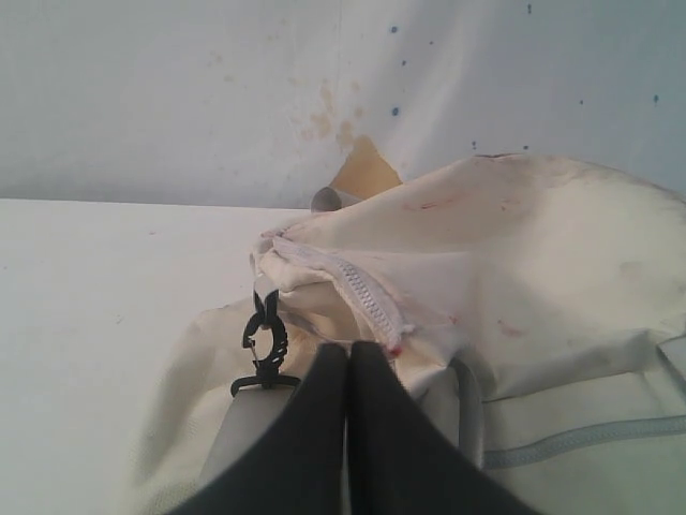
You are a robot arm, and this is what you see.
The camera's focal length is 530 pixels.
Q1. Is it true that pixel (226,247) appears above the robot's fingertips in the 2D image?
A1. Yes.

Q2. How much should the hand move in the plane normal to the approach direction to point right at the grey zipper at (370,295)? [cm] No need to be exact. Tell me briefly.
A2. Move the gripper 1 cm right and 6 cm down.

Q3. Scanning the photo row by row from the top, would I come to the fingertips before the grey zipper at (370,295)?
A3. No.

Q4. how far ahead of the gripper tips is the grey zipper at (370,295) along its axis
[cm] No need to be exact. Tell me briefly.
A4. Still 15 cm.

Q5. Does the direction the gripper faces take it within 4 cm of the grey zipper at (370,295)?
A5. no

